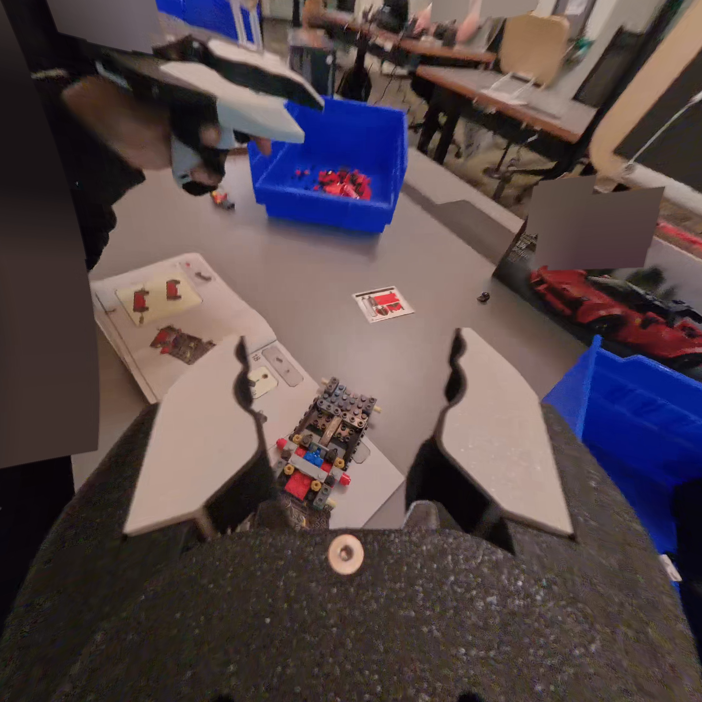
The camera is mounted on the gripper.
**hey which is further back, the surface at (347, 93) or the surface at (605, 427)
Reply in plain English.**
In terms of distance to the camera, between the surface at (347, 93) and the surface at (605, 427) the larger belongs to the surface at (347, 93).

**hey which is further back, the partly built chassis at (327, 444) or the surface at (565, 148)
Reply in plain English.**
In terms of distance to the camera, between the partly built chassis at (327, 444) and the surface at (565, 148) the larger belongs to the surface at (565, 148).

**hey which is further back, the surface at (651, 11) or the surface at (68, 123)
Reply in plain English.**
In terms of distance to the camera, between the surface at (651, 11) and the surface at (68, 123) the larger belongs to the surface at (651, 11).

